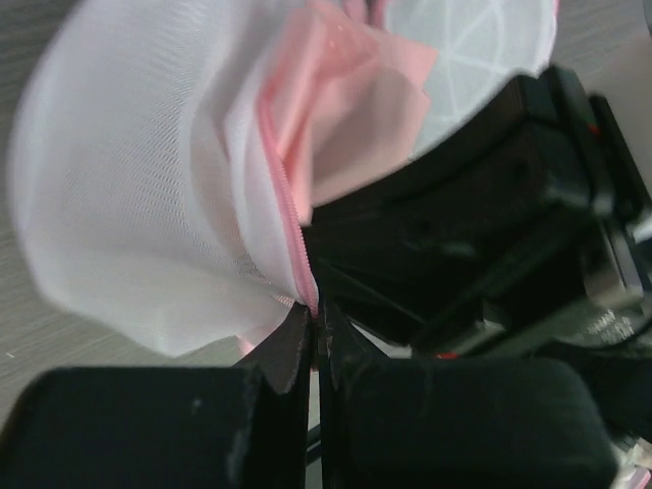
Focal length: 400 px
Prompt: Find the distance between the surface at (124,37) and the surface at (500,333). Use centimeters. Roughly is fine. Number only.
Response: 20

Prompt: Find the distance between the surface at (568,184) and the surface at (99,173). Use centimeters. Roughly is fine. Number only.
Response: 18

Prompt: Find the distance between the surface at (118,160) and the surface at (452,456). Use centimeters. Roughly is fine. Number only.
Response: 18

